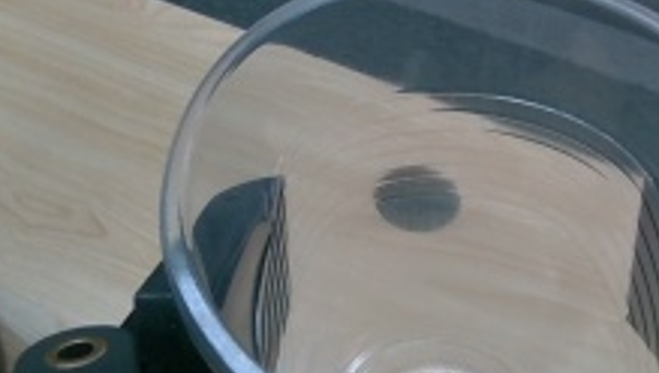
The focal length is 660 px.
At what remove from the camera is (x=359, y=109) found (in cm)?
12.0

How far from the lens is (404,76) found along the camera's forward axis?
0.384 ft

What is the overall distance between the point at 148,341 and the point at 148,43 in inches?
16.68

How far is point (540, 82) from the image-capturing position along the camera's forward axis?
0.382 feet

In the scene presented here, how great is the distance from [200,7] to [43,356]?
1.59 m

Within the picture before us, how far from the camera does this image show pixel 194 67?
455 millimetres

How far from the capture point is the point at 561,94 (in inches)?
4.58

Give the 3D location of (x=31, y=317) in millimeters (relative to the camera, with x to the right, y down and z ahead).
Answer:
(-139, 62, 328)

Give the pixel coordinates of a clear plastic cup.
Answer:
[476,260]

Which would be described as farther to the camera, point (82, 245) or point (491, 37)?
point (82, 245)

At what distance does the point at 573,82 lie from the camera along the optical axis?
112 millimetres

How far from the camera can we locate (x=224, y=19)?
1549mm

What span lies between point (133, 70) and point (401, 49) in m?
0.37

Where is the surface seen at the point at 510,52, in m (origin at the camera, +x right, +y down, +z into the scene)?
(0.032, -0.024, 0.112)

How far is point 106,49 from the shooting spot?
46.6cm

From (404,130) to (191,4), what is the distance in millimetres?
1556

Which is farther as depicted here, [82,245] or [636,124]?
[82,245]
